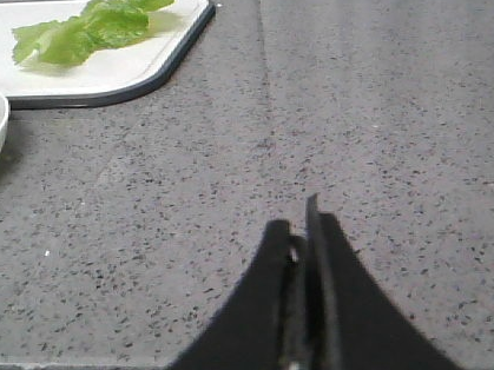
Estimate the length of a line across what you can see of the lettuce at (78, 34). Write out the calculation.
Physical size ~ 13.4 cm
Edge pixels: (13, 58), (172, 0)
Size in the image = sqrt((172 - 13)**2 + (58 - 0)**2) = 169 px
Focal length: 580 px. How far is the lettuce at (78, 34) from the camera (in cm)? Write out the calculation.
Depth = focal length * physical size / size in the image = 580 * 13.4 / 169 = 46.0 cm
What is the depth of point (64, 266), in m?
0.245
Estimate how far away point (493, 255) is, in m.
0.233
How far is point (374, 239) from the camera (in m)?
0.246
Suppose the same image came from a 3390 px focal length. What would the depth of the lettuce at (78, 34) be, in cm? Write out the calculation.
Depth = focal length * physical size / size in the image = 3390 * 13.4 / 169 = 268.8 cm
